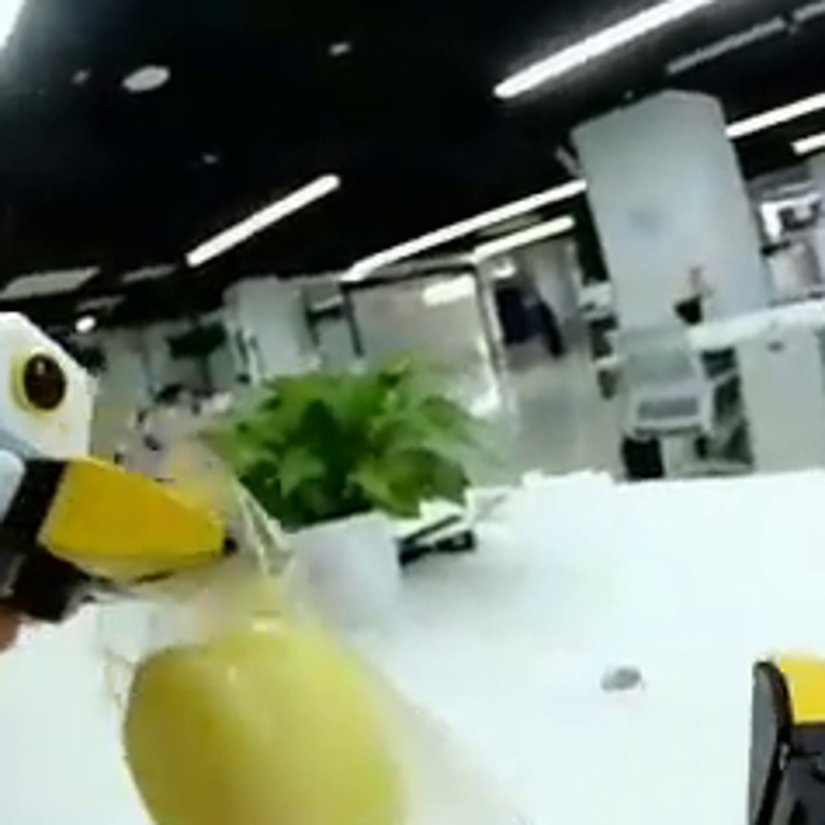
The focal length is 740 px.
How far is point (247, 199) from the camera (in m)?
5.180
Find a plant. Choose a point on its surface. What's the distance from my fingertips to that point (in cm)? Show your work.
Where the fingertips would meet: pixel (375, 656), depth ~ 12.8 cm
Plant: pixel (334, 445), depth ~ 87.7 cm
Forward = object depth - fingertip depth = 87.7 - 12.8 = 74.9 cm
Right of the fingertips ~ 1.3 cm
Down from the fingertips ~ 5.1 cm
Total distance = sqrt(forward**2 + right**2 + down**2) = sqrt(74.9**2 + 1.3**2 + 5.1**2) = 75.1 cm
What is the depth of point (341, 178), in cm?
515.2
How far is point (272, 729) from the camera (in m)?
0.140
